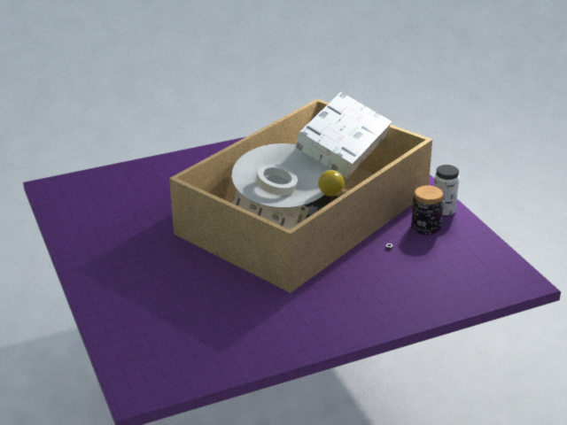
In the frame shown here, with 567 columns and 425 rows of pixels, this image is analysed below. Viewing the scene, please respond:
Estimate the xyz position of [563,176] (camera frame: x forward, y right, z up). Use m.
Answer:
(4.153, 1.210, 0.155)

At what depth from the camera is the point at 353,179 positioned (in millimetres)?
2758

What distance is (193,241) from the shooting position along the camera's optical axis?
97.86 inches

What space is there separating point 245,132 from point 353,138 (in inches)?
79.17

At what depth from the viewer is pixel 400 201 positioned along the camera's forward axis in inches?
101.82

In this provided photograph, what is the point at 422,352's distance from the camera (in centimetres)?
318.6

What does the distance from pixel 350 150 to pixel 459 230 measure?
0.356 meters

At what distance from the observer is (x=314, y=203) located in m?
2.596

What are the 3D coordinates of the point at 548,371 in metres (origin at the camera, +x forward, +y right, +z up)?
(3.103, 0.856, -0.513)

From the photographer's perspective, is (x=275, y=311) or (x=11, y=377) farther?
(x=11, y=377)

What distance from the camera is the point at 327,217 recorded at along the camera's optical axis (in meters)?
2.321

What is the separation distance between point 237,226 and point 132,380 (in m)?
0.480

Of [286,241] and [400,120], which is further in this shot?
[400,120]

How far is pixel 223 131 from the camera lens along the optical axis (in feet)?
14.885

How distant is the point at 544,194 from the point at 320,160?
178.4 centimetres

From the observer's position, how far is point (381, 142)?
8.908 feet
